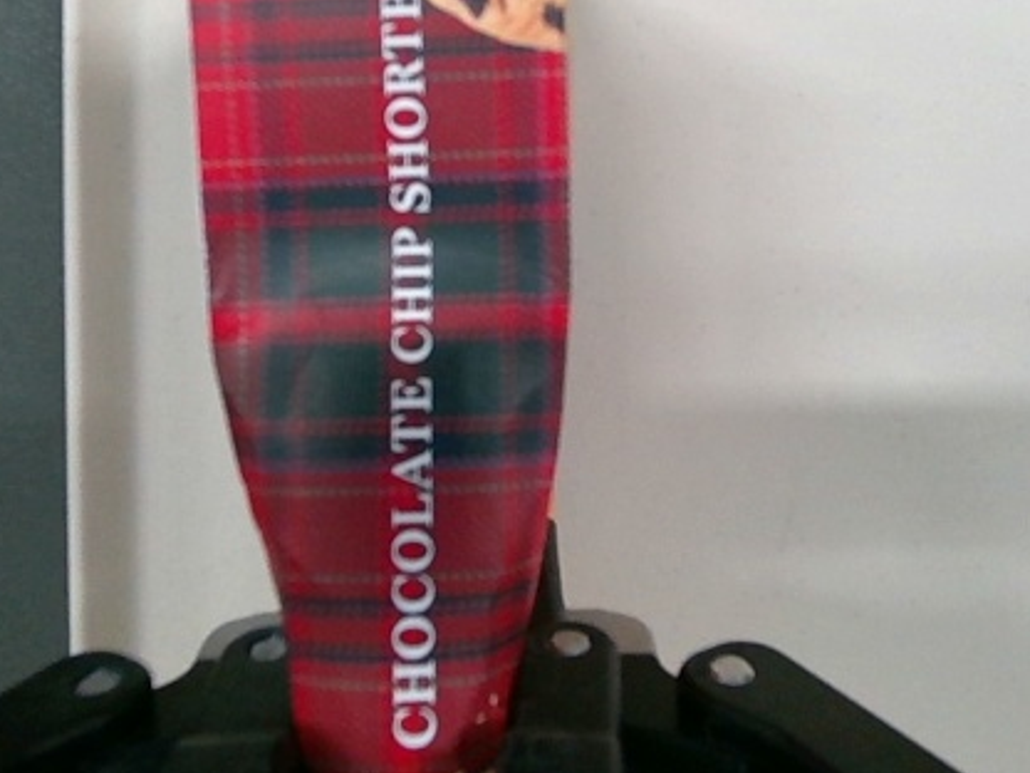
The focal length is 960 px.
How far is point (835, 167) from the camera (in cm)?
20.0
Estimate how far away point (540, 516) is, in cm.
10.2
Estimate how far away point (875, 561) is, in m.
0.20
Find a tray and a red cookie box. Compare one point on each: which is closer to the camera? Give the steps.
Tray: at (895, 286), depth ≈ 20.2 cm
Red cookie box: at (387, 313), depth ≈ 9.9 cm
Compare the depths: 9.9 < 20.2
Answer: red cookie box
